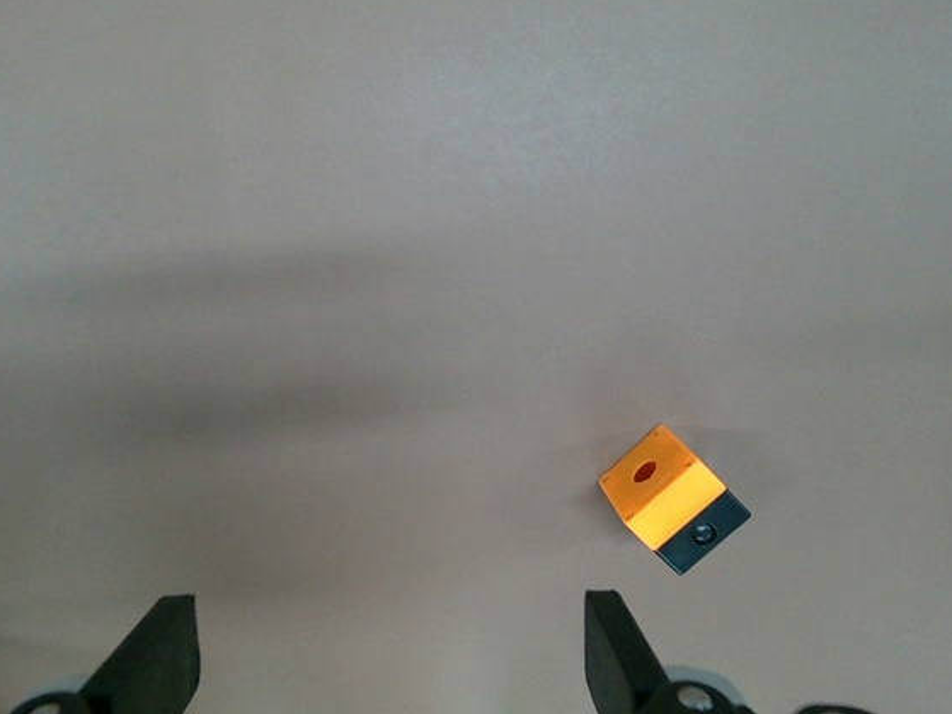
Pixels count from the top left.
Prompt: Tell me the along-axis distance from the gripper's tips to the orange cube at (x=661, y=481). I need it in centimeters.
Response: 31.7 centimeters

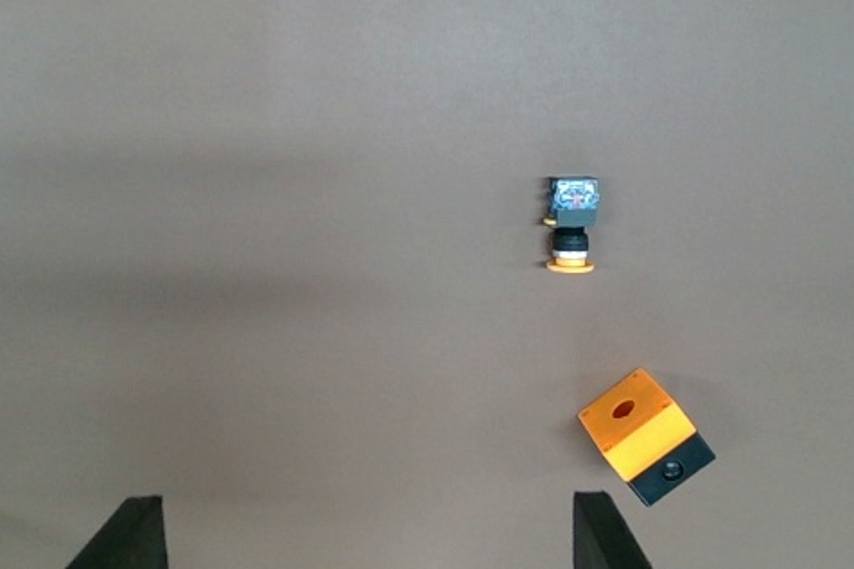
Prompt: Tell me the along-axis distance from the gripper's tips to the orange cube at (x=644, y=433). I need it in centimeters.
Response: 37.8 centimeters

